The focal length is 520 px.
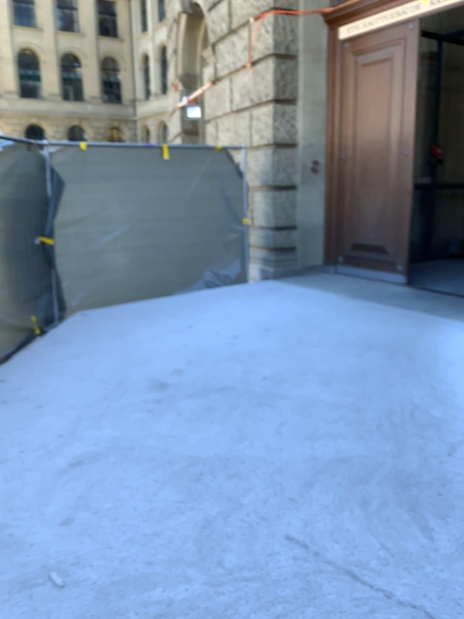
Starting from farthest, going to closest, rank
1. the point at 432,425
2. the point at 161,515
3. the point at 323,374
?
the point at 323,374 > the point at 432,425 > the point at 161,515

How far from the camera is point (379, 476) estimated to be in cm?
241

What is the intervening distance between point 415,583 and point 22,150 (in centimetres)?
460

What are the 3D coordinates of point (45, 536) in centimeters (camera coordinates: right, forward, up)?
(-75, 210, -92)

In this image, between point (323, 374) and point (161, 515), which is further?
point (323, 374)

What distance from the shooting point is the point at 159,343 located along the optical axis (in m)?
4.35

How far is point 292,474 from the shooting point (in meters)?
2.45

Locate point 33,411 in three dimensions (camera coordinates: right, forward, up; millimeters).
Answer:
(-1218, 3188, -632)

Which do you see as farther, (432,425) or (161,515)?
(432,425)

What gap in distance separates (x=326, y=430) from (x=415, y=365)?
1.12 metres

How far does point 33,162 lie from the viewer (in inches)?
194

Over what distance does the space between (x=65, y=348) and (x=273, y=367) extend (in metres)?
1.80

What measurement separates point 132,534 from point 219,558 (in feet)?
1.24

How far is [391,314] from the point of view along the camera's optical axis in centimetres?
473

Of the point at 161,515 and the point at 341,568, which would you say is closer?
the point at 341,568

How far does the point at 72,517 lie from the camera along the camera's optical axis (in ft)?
7.23

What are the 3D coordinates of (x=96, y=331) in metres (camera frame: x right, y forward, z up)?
(-1.25, 4.80, -0.22)

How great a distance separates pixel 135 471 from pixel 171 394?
34.8 inches

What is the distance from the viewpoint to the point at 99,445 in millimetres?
2766

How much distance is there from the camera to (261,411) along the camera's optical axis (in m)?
3.08

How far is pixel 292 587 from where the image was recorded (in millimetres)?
1820

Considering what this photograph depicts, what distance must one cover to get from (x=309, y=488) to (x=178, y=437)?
2.62 ft

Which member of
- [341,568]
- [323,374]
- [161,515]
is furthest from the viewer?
[323,374]
